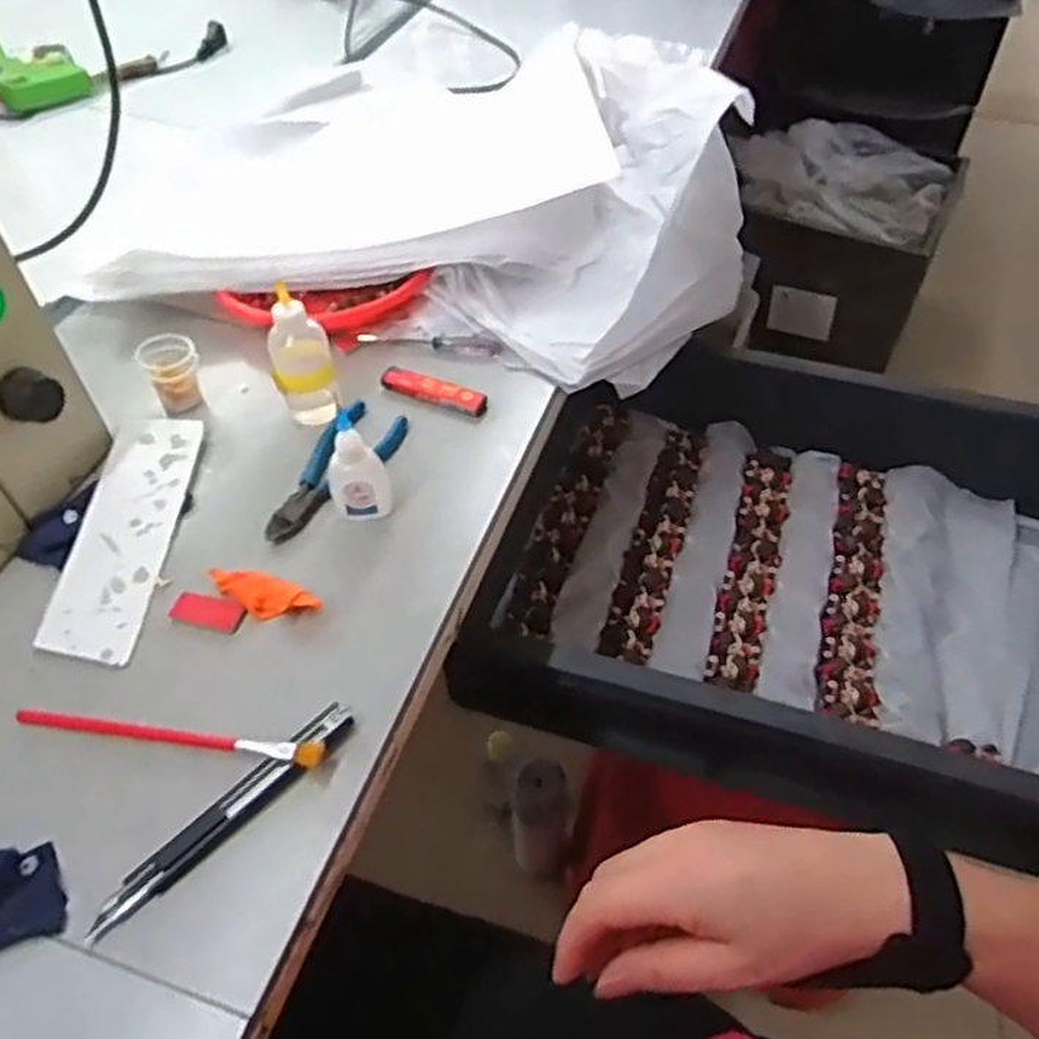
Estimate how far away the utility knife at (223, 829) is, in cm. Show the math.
Opposite edges: (86, 934), (352, 713)
Real span across the view ≈ 16.6 cm
Span in the image = √((352 − 86)² + (934 − 713)²) = 346 px
Focal length ≈ 830 px
Depth = focal length × real span ÷ span in the image = 830 × 16.6 ÷ 346 = 39.8 cm
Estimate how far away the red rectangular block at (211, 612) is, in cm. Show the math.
Opposite edges: (173, 603), (243, 619)
Real span across the view ≈ 4.0 cm
Span in the image = √((243 − 173)² + (619 − 603)²) = 72 px
Depth = focal length × real span ÷ span in the image = 830 × 4.0 ÷ 72 = 46.1 cm
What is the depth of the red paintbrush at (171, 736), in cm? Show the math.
Opposite edges: (15, 720), (327, 758)
Real span across the view ≈ 15.9 cm
Span in the image = √((327 − 15)² + (758 − 720)²) = 314 px
Depth = focal length × real span ÷ span in the image = 830 × 15.9 ÷ 314 = 42.0 cm
